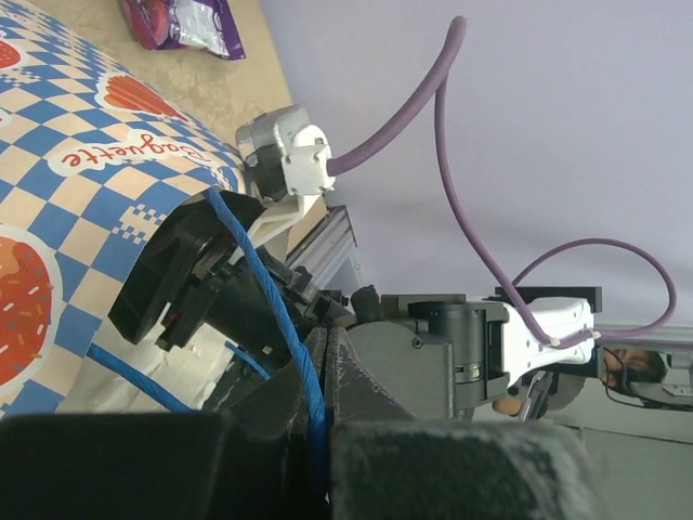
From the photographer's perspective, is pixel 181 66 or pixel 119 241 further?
pixel 181 66

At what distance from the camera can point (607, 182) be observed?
662 millimetres

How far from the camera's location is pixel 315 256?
79.3cm

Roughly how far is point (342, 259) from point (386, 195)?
15.9cm

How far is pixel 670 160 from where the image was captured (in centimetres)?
61.2

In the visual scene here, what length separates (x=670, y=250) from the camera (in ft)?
2.238

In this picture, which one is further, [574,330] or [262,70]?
[262,70]

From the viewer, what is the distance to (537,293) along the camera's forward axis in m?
0.449

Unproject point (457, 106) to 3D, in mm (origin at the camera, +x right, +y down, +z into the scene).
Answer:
(173, -257, 688)

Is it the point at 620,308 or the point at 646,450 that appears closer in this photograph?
the point at 620,308

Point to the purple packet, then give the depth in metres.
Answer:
(179, 22), 0.491 metres

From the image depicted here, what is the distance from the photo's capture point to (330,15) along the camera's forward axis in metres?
0.684

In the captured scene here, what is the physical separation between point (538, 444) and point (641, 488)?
363.6 centimetres

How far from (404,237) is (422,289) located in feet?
0.444

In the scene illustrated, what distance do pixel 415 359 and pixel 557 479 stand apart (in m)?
0.170

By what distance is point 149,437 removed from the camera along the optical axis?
0.103 feet

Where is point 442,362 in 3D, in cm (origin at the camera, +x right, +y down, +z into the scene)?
(4.3, 4.7, 19.9)

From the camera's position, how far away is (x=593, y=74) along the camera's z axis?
23.24 inches
